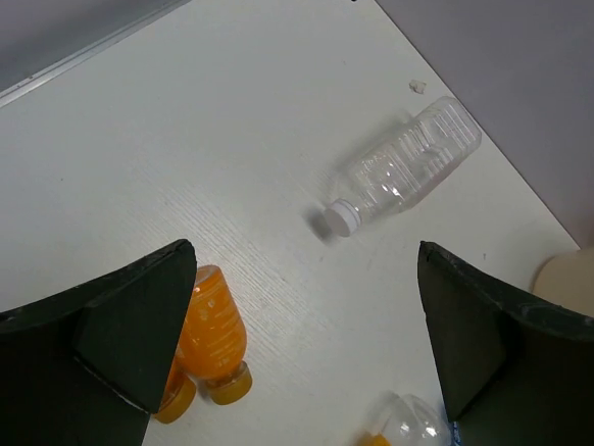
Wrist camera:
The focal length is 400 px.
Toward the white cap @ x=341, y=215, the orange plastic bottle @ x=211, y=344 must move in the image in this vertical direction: up.
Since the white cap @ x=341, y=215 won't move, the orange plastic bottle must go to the right in the image to meet it.
